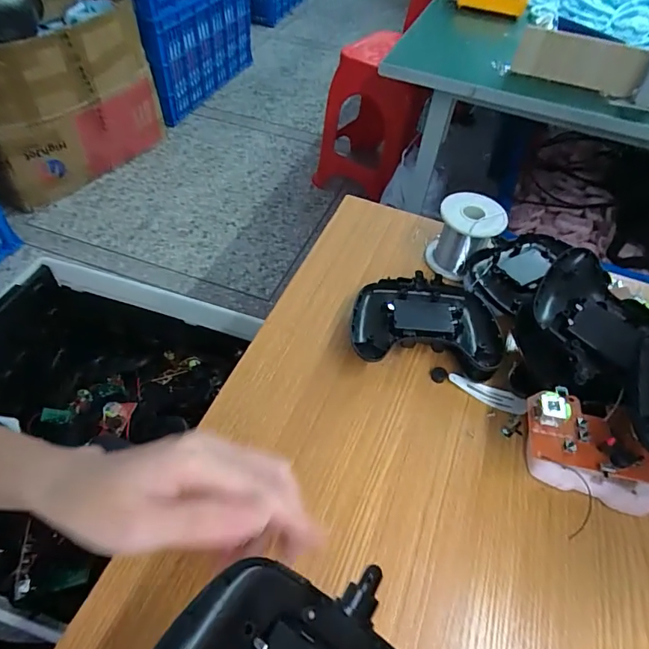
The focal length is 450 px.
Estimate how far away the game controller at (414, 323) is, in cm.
40.2
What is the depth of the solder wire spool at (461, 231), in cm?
46.1
